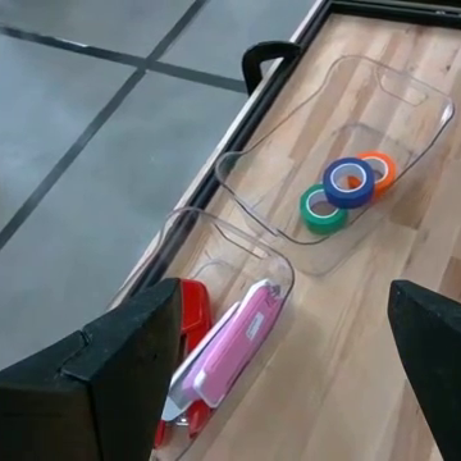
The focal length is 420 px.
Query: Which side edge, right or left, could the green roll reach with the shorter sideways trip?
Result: right
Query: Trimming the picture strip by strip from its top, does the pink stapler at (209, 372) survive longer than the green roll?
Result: yes
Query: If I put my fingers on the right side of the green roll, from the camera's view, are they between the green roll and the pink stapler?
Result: no
